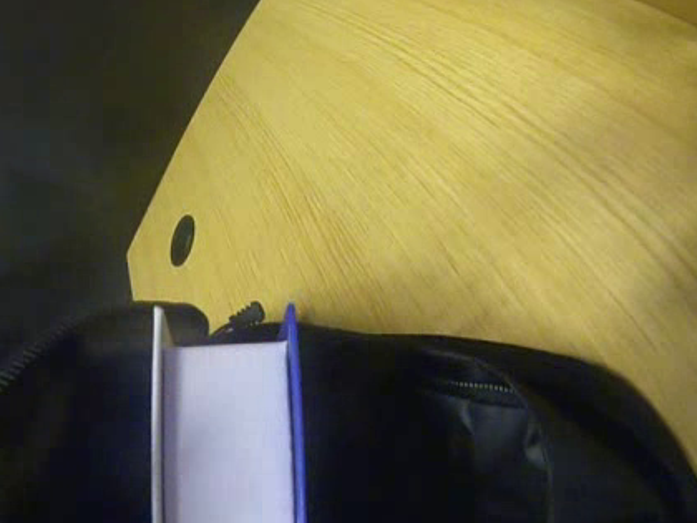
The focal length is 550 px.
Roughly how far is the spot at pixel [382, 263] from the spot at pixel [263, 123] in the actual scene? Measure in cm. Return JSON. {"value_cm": 21.3}
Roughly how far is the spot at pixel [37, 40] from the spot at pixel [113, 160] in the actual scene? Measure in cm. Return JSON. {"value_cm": 18.7}
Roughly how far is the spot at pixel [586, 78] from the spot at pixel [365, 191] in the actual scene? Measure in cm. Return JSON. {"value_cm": 15.7}
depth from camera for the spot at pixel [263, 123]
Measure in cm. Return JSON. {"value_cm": 44.1}
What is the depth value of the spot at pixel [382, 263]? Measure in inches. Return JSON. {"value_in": 11.8}
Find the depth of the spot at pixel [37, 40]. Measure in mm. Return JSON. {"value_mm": 397}
